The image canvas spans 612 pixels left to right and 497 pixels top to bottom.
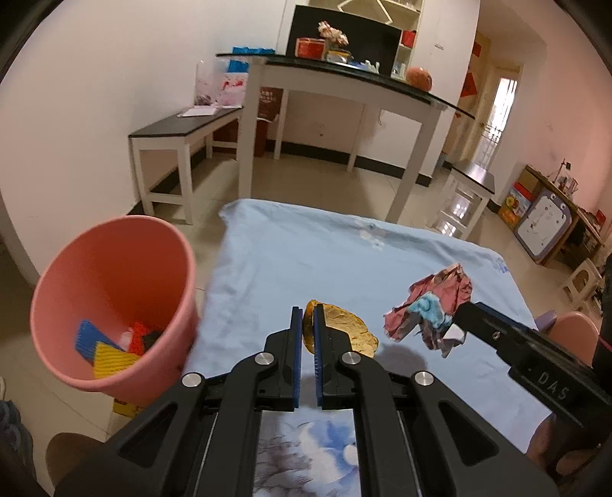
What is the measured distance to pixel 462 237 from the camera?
4.259ft

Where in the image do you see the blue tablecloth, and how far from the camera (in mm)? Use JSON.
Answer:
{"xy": [306, 260], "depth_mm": 294}

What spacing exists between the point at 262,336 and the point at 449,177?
1.442 meters

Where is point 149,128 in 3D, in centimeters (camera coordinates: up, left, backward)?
(56.5, 71.7, -78.9)

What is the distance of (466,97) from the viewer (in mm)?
2244

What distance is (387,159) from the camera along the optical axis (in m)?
1.893

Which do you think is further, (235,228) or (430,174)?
(430,174)

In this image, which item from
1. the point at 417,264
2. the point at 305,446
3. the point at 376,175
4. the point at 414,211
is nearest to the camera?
the point at 305,446

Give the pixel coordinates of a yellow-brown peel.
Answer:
[348, 328]

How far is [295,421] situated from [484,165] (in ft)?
11.419

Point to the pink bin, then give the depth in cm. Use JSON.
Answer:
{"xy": [111, 302], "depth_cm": 26.7}

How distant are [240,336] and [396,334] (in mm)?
138

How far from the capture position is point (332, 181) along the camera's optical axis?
1.644 meters

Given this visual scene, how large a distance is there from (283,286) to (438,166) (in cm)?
307.0

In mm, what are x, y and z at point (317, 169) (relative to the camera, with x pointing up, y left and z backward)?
(644, -81, -1759)

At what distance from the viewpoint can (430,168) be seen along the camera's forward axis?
1932mm

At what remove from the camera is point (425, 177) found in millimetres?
1985

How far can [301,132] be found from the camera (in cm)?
176.8

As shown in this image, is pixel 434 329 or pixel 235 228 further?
pixel 235 228

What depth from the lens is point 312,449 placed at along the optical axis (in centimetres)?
13.9
